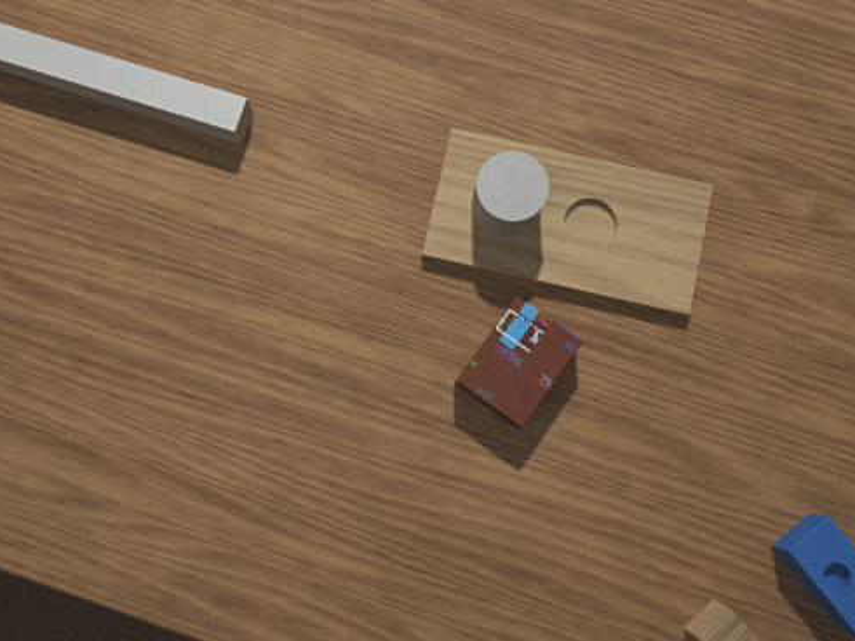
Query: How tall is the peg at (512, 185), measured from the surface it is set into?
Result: approx. 3.8cm
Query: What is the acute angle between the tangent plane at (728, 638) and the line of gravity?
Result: approx. 90°
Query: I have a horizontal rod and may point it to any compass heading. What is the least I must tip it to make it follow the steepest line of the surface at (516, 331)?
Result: approx. 0°
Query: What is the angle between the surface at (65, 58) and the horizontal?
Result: approx. 0°
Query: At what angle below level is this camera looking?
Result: approx. 81°
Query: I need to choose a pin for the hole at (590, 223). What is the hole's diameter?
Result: approx. 3.7cm
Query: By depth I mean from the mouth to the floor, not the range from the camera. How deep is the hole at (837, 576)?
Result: approx. 0.8cm
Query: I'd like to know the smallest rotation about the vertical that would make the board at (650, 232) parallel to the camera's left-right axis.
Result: approx. 13°
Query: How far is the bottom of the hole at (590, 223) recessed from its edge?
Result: approx. 0.4cm
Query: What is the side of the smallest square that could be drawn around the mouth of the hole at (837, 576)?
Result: approx. 1.7cm
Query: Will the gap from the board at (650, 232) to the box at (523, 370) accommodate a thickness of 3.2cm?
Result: no
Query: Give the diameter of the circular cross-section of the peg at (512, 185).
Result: approx. 4.7cm
